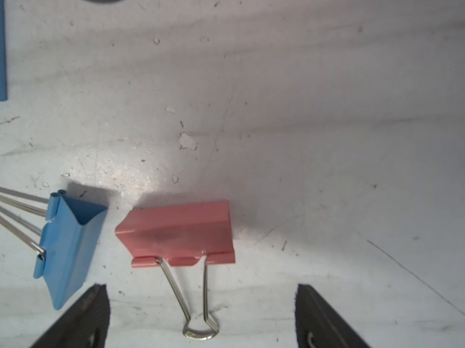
**Question:** In a swap of the blue clip located at [74, 216] and the salmon-pink binder clip located at [172, 234], is the blue clip located at [74, 216]'s trip across the image toward the left or right?
**Answer:** Right

**Question:** Keeping the blue clip located at [74, 216] visible while masking the salmon-pink binder clip located at [172, 234], from which side of the image should a card slide in: right or left?
**Answer:** Right

